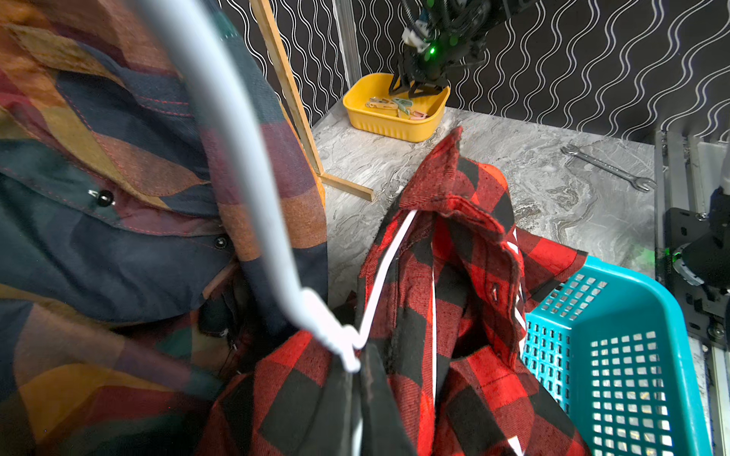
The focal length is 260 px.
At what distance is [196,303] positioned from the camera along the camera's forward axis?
23.9cm

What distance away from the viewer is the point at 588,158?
0.50m

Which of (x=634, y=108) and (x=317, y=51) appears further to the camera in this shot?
(x=317, y=51)

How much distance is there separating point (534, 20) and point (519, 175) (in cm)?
28.5

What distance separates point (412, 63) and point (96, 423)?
658mm

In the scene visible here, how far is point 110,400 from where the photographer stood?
0.19 meters

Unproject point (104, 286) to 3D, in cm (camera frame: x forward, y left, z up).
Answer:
(20.4, 20.4, -5.3)

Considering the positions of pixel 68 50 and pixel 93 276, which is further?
pixel 93 276

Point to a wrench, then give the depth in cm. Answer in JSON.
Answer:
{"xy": [609, 168], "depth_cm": 47.8}

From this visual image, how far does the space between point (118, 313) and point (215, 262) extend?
79 millimetres

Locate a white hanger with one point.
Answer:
(380, 272)

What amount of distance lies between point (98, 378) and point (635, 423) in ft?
1.48

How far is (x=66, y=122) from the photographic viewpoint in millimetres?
169

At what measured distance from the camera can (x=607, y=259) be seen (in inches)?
15.36

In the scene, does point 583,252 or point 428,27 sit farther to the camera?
point 428,27

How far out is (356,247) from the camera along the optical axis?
46.4 cm

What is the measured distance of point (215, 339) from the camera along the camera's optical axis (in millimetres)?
331

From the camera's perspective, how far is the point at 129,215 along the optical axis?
21.1cm

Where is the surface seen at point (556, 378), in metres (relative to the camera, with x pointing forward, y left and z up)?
(0.317, -0.245, -0.190)
